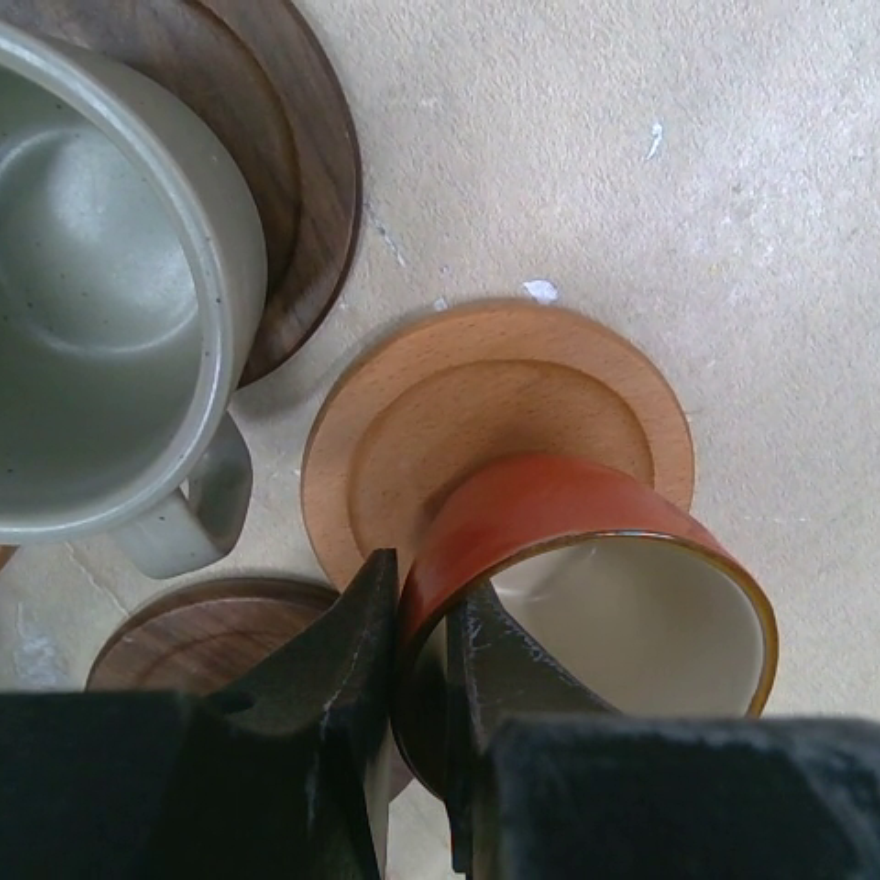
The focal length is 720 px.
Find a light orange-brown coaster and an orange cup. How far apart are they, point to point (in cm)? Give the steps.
Light orange-brown coaster: pixel (481, 384), depth ≈ 15.2 cm
Orange cup: pixel (627, 591), depth ≈ 15.7 cm
Offset in the image plane ≈ 5.5 cm
Depth offset = 15.7 - 15.2 = 0.5 cm
Distance = sqrt(offset in the image plane^2 + depth offset^2) = sqrt(5.5^2 + 0.5^2) = 5.5 cm
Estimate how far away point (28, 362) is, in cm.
12.9
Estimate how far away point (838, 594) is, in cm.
19.2
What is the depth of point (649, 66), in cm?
13.4
